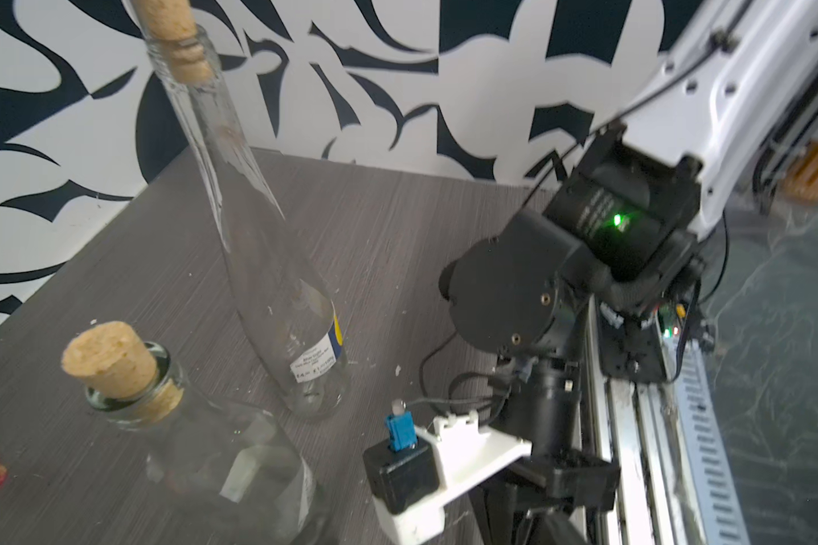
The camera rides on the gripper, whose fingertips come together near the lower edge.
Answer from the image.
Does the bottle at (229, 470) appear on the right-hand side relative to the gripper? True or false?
False
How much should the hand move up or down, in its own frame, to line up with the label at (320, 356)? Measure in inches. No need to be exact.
3 inches down
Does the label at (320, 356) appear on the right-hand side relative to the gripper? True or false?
False
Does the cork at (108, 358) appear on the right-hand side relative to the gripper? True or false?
False
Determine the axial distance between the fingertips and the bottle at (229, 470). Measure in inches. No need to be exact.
~3 inches
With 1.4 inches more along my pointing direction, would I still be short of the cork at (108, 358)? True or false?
True
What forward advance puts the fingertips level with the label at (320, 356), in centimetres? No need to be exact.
~22 centimetres
